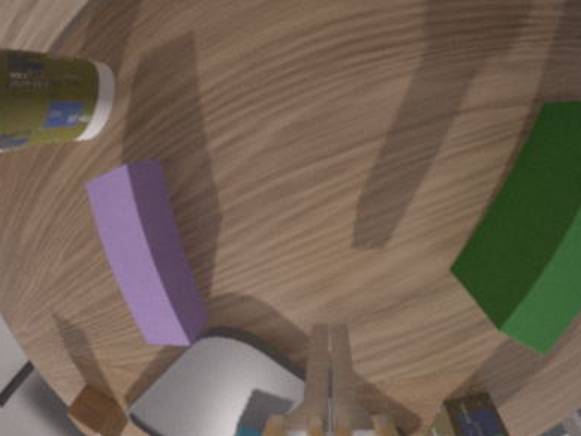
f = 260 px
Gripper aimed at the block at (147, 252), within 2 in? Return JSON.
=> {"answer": false}
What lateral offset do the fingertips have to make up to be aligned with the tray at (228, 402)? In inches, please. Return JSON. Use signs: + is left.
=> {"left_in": 3.7}
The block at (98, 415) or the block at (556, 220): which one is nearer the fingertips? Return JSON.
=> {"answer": "block at (556, 220)"}
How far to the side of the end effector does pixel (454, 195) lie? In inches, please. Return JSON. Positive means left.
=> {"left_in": -2.8}
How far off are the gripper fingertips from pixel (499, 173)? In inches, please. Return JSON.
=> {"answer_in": 5.5}
